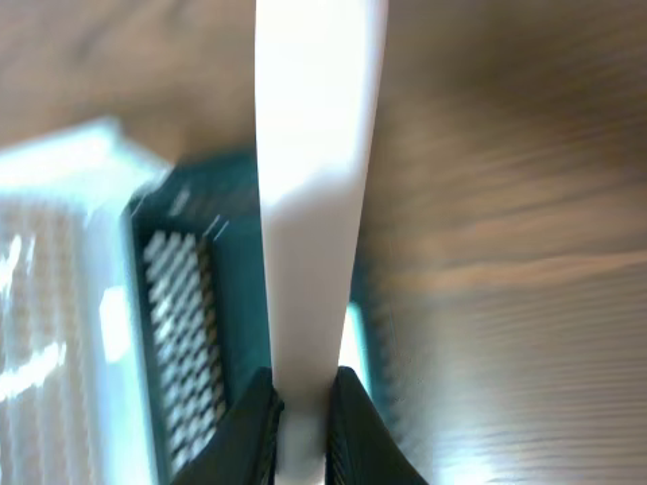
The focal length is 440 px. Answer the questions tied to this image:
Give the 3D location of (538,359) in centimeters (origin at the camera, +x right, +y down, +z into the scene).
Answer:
(12.6, 6.8, 26.3)

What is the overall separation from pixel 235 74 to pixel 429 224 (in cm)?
17.8

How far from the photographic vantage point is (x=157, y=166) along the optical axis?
23.6 cm

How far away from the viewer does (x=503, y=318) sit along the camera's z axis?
26.9 centimetres

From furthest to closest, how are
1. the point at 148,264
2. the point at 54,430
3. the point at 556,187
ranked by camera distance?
the point at 54,430 → the point at 556,187 → the point at 148,264

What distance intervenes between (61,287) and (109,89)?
16.4 centimetres

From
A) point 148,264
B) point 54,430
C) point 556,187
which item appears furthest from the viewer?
point 54,430

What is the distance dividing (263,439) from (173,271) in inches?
8.45

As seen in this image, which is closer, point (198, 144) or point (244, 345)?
point (244, 345)

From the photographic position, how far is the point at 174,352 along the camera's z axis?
0.828 feet

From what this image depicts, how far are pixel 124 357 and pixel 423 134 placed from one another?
0.889ft

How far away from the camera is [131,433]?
0.320 metres

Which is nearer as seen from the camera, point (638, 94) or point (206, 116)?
point (638, 94)

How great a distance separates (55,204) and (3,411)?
0.147 metres

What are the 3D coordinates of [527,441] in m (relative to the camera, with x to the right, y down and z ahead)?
(0.120, 0.117, 0.262)

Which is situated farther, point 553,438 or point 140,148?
point 140,148

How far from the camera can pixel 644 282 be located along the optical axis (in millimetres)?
253

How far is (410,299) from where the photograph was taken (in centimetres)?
28.3

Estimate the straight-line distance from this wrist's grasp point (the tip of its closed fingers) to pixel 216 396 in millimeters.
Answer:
213

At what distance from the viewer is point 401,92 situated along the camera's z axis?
29.1 cm

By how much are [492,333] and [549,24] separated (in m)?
0.191

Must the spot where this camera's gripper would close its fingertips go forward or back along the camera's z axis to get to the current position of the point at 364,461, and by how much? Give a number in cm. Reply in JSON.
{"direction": "back", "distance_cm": 3.7}

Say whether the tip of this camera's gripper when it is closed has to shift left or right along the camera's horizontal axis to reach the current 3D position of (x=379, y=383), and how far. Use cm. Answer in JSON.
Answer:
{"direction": "right", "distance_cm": 4.1}

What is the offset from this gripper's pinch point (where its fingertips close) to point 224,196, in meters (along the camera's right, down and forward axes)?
(-0.052, -0.061, 0.156)

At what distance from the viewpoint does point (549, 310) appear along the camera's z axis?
263 millimetres

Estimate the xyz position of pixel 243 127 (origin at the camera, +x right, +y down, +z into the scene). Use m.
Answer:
(-0.059, -0.084, 0.316)

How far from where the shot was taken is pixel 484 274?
0.273 meters
